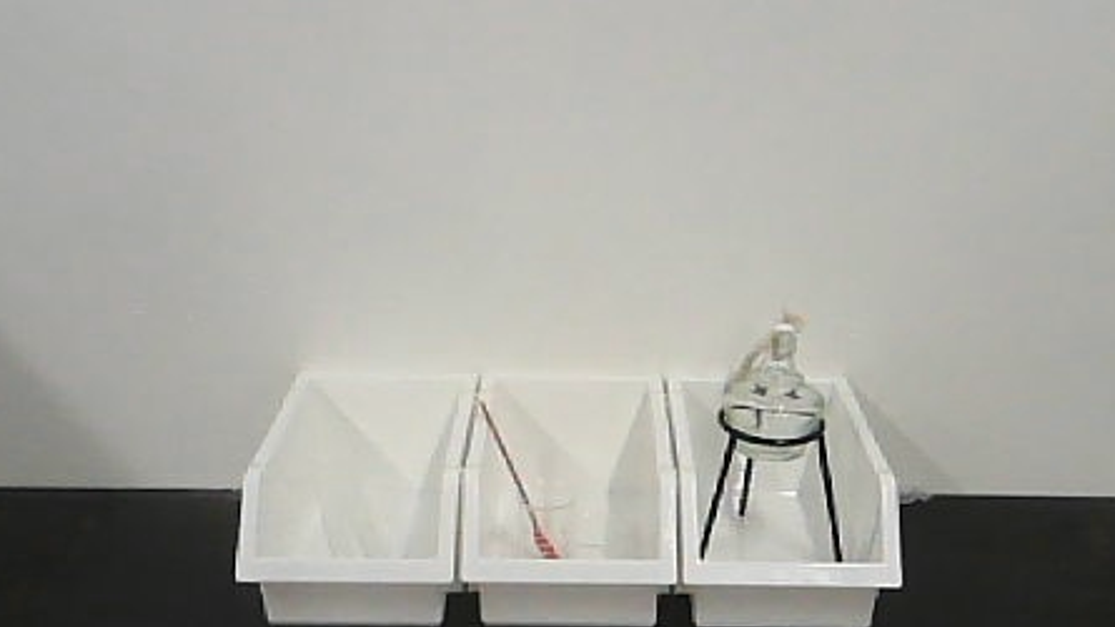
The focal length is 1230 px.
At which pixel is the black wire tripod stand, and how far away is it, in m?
(838, 542), 0.994 m
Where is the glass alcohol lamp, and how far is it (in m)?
(780, 412), 0.947 m
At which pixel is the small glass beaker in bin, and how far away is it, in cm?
(549, 510), 104.4 cm
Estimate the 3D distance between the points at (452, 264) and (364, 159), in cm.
10.9
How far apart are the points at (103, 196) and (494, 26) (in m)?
0.350
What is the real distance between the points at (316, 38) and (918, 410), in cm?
58.0
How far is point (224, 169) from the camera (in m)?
0.988
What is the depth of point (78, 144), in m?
0.990
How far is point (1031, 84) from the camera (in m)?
0.958
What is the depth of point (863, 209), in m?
0.988
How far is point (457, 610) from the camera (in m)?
0.911
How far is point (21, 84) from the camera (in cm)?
96.9
